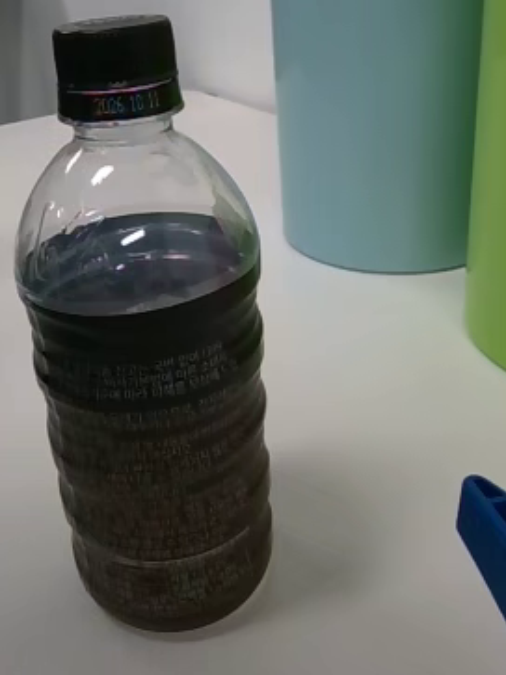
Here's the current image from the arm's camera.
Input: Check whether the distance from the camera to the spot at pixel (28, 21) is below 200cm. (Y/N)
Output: Y
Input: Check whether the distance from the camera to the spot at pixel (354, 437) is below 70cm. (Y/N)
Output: Y
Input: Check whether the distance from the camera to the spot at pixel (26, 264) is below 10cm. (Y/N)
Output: N
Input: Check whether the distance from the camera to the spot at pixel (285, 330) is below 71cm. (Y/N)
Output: Y
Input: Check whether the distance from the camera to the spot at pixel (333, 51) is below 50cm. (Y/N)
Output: Y
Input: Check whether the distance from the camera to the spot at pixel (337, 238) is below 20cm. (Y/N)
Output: N
